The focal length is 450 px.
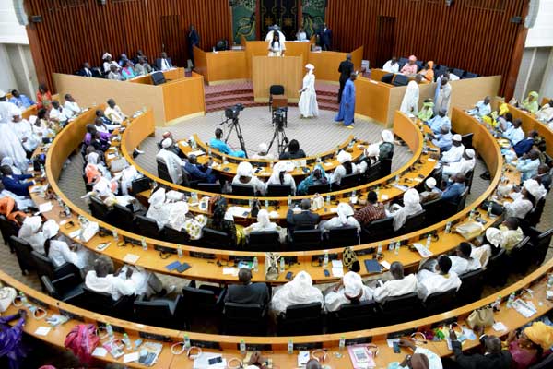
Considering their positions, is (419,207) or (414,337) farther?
(419,207)

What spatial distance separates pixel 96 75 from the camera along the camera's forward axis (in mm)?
15469

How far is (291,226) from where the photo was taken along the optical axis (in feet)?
26.2

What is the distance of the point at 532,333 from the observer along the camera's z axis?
16.9 feet

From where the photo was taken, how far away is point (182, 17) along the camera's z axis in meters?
18.4

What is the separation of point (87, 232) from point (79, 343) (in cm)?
264

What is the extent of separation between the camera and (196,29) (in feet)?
62.0

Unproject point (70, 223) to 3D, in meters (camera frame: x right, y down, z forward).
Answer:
(-3.60, 0.68, 7.92)

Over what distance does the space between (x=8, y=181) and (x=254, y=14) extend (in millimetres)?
13674

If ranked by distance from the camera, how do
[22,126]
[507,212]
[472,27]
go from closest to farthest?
[507,212], [22,126], [472,27]

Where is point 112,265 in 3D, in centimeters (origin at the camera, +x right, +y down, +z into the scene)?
(-250, 123, 692)

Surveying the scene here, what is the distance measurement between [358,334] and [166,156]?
20.4 ft

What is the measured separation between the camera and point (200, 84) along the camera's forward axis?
14953mm

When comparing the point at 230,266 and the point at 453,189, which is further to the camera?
the point at 453,189

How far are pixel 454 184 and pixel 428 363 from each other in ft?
15.8

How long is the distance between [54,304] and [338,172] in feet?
19.2

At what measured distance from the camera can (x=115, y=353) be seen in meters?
5.34

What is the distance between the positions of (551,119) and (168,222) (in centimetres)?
1056

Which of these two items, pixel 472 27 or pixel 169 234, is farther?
pixel 472 27

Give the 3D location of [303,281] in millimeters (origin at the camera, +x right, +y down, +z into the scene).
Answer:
(355, 1271, 5926)

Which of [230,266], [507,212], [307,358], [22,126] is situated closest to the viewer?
[307,358]

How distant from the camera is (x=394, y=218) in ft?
26.3

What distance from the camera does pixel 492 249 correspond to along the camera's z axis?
7.25 meters
